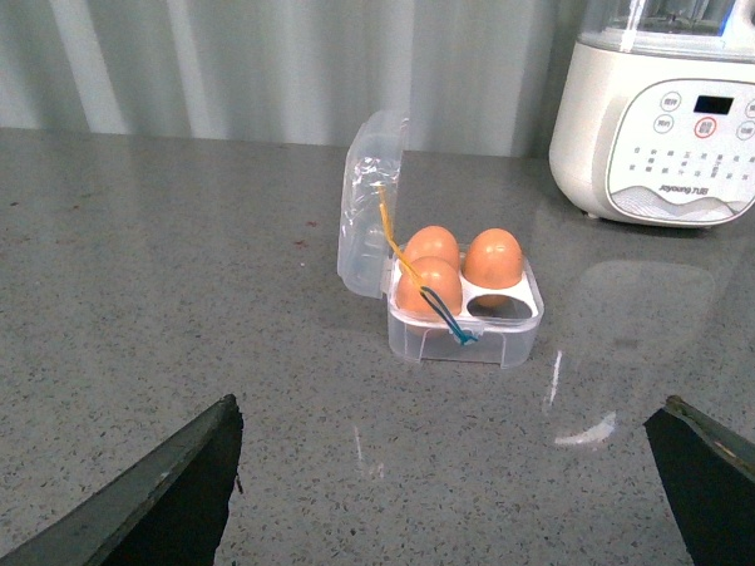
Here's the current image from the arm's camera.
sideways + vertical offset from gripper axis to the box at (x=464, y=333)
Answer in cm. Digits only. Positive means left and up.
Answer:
-3.0, -9.5
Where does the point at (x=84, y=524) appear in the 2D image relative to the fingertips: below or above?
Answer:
below
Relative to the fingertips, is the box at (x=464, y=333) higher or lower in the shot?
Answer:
higher
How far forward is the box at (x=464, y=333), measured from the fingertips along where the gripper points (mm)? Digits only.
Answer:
178
